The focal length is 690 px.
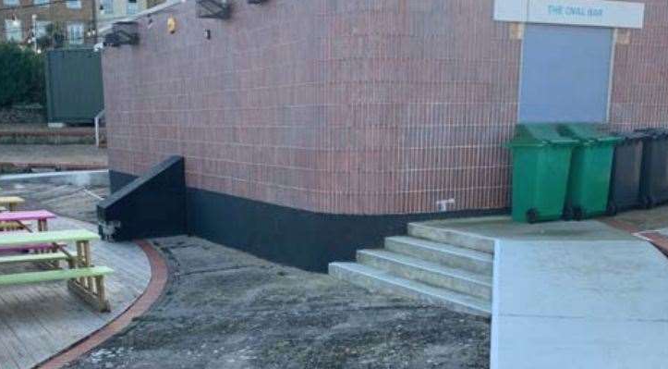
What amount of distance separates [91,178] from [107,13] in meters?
38.5

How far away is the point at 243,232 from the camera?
1019cm

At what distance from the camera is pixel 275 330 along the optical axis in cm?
647

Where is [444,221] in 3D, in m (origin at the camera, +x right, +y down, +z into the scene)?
(1.32, 0.45, 8.31)

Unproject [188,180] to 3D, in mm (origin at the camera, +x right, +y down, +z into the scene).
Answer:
(-2501, -59, 11755)

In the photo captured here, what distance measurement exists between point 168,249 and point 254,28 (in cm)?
375

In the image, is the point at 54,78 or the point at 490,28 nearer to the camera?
the point at 490,28

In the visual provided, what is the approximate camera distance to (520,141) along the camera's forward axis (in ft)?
26.8

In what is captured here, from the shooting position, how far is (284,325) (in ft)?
21.6

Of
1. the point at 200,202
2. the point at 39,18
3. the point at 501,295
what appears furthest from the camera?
the point at 39,18

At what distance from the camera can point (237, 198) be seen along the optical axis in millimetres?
10258

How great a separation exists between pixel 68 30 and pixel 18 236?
4792 centimetres

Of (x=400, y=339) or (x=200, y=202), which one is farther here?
(x=200, y=202)

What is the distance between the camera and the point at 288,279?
841cm

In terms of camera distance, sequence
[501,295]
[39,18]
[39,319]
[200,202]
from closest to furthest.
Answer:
[501,295]
[39,319]
[200,202]
[39,18]

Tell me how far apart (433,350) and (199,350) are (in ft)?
6.95

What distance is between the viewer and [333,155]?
817 cm

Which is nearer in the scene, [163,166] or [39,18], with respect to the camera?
[163,166]

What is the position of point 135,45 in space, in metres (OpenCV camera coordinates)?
(-3.87, -2.69, 13.47)

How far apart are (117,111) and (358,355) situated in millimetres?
10500

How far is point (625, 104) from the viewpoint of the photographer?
9.45 metres

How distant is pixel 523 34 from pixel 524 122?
1.06 metres

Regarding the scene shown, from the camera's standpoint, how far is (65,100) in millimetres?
27619
